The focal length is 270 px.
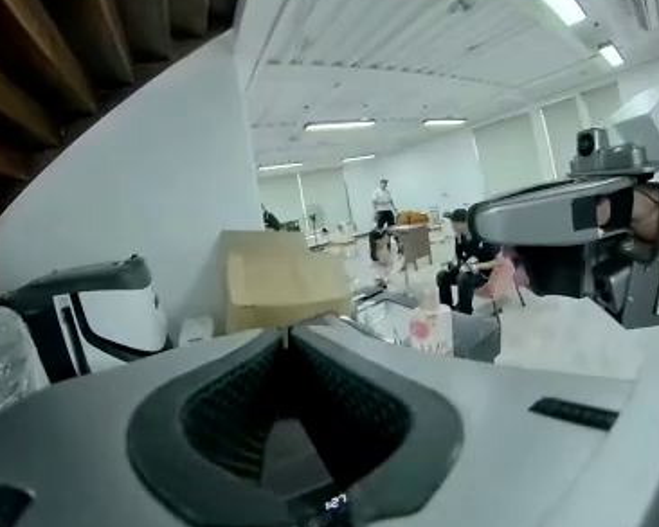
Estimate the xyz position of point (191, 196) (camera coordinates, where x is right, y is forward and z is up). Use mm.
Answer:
(-799, 1409, 368)

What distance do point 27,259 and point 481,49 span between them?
4255 millimetres

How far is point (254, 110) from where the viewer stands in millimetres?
2954

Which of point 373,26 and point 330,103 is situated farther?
point 330,103

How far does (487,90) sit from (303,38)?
3317mm

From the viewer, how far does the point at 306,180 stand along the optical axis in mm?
4892

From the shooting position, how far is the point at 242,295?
41.22 inches

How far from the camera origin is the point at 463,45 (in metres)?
2.12

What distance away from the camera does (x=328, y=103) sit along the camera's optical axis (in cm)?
317.4

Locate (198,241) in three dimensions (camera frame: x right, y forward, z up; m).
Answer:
(-0.767, 1.487, 0.106)

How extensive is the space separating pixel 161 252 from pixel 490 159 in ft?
18.43

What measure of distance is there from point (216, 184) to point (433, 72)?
9.678 feet

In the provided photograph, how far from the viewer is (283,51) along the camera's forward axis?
181.8 cm

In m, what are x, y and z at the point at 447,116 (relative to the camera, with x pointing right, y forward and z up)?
(2.216, 4.309, 2.506)

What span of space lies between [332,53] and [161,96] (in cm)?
166.3

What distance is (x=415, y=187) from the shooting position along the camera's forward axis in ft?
17.36

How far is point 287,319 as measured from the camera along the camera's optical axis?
3.641 ft

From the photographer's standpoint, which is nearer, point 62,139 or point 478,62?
point 62,139

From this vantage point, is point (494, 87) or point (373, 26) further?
point (494, 87)

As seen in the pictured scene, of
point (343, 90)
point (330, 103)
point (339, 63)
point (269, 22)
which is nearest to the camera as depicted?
point (269, 22)

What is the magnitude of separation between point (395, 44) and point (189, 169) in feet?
7.17

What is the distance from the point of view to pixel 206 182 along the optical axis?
1438 millimetres

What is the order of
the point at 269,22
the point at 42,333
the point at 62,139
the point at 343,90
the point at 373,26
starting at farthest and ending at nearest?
the point at 343,90
the point at 373,26
the point at 269,22
the point at 62,139
the point at 42,333
